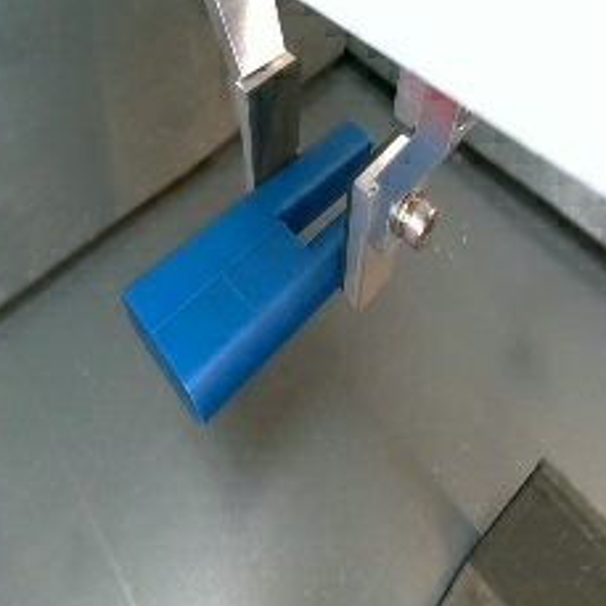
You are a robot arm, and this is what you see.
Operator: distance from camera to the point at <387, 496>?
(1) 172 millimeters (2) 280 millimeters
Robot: 1
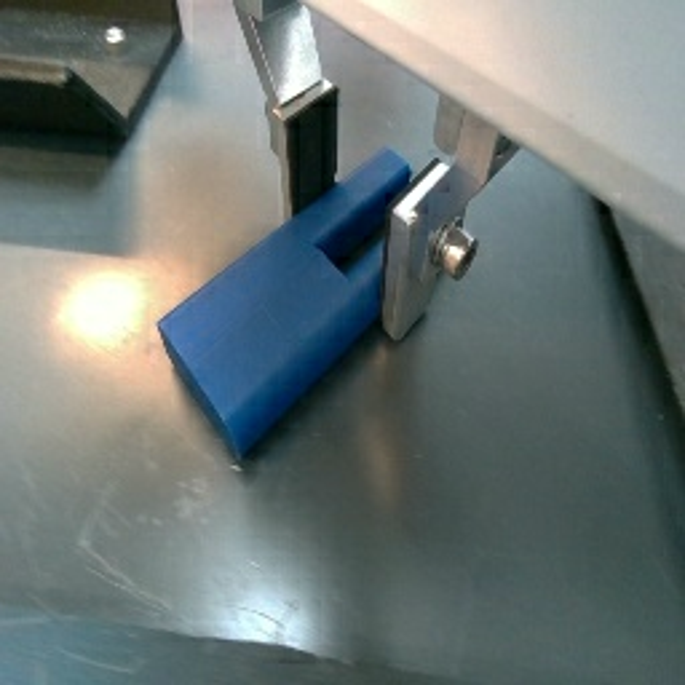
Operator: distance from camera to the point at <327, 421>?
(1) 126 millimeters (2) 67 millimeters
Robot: 1
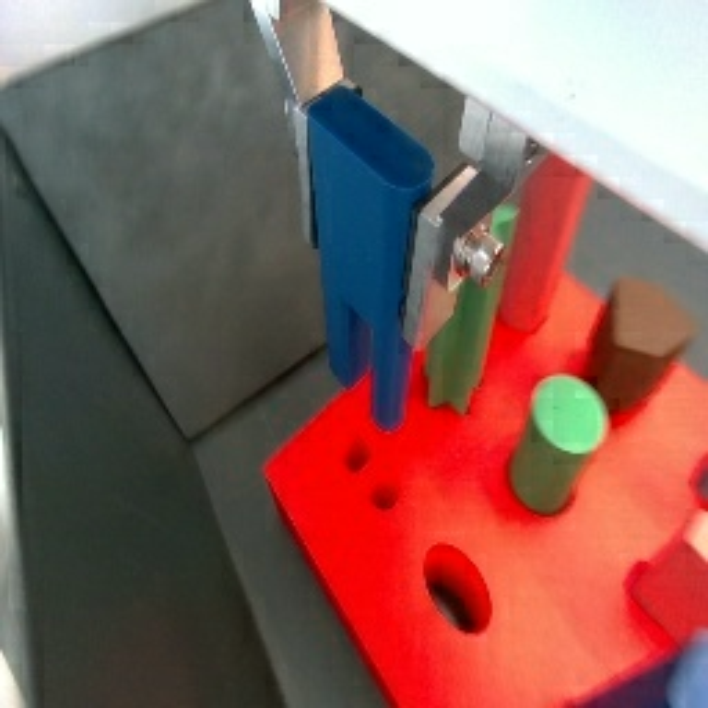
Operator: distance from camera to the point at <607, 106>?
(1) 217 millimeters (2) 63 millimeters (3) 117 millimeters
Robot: 2
